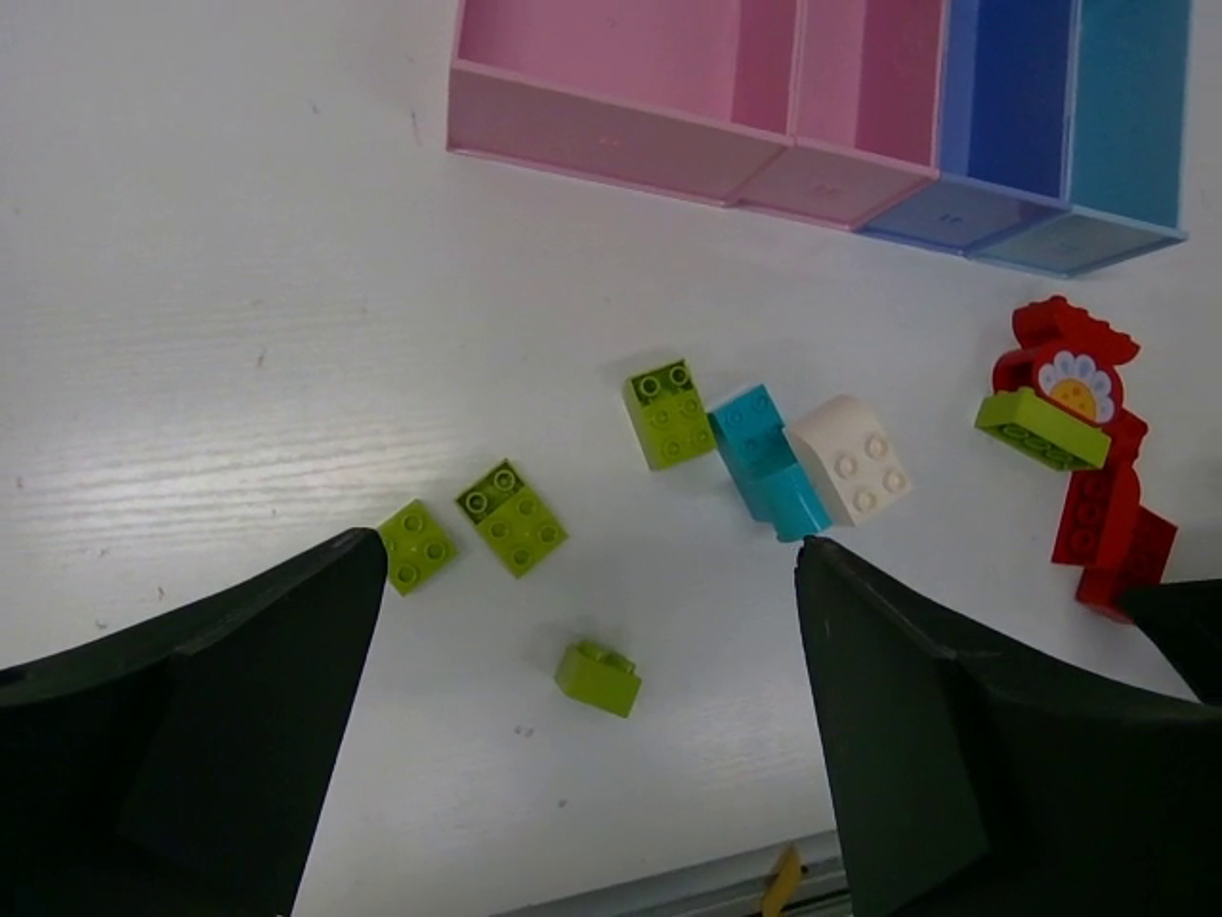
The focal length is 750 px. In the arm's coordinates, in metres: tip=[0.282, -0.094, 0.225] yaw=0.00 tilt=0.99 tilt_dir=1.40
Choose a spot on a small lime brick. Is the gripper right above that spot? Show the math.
Small lime brick: at (417, 543)
Where the gripper would land: (486, 538)
Gap right in the image ~ -0.030 m
Gap up in the image ~ -0.002 m
Image right, in the arm's axes = (cos(yaw), sin(yaw)) = (cos(0.00), sin(0.00)) = (1.000, 0.000)
Image up, in the arm's axes = (-sin(yaw), cos(yaw)) = (0.000, 1.000)
Move = gap right * image right + gap up * image up = -0.030 * (1.000, 0.000) + (-0.002) * (0.000, 1.000) = (-0.030, -0.002) m
Goal = tip + move = (0.282, -0.094) + (-0.030, -0.002) = (0.252, -0.096) m
Length of the move = sqrt((-0.030)**2 + (-0.002)**2) = 0.030 m
Lined up (within 0.02 m)? 0.030 >= 0.02, so no
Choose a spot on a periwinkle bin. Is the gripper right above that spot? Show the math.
Periwinkle bin: at (1003, 128)
Where the gripper would land: (486, 538)
Gap right in the image ~ 0.274 m
Gap up in the image ~ 0.227 m
Image right, in the arm's axes = (cos(yaw), sin(yaw)) = (cos(0.00), sin(0.00)) = (1.000, 0.000)
Image up, in the arm's axes = (-sin(yaw), cos(yaw)) = (0.000, 1.000)
Move = gap right * image right + gap up * image up = 0.274 * (1.000, 0.000) + 0.227 * (0.000, 1.000) = (0.274, 0.227) m
Goal = tip + move = (0.282, -0.094) + (0.274, 0.227) = (0.556, 0.133) m
Length of the move = sqrt(0.274**2 + 0.227**2) = 0.356 m
Lined up (within 0.02 m)? 0.356 >= 0.02, so no
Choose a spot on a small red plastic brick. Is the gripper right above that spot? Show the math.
Small red plastic brick: at (1100, 587)
Where the gripper would land: (486, 538)
Gap right in the image ~ 0.350 m
Gap up in the image ~ -0.025 m
Image right, in the arm's axes = (cos(yaw), sin(yaw)) = (cos(0.00), sin(0.00)) = (1.000, 0.000)
Image up, in the arm's axes = (-sin(yaw), cos(yaw)) = (0.000, 1.000)
Move = gap right * image right + gap up * image up = 0.350 * (1.000, 0.000) + (-0.025) * (0.000, 1.000) = (0.350, -0.025) m
Goal = tip + move = (0.282, -0.094) + (0.350, -0.025) = (0.632, -0.119) m
Length of the move = sqrt(0.350**2 + (-0.025)**2) = 0.351 m
Lined up (within 0.02 m)? 0.351 >= 0.02, so no
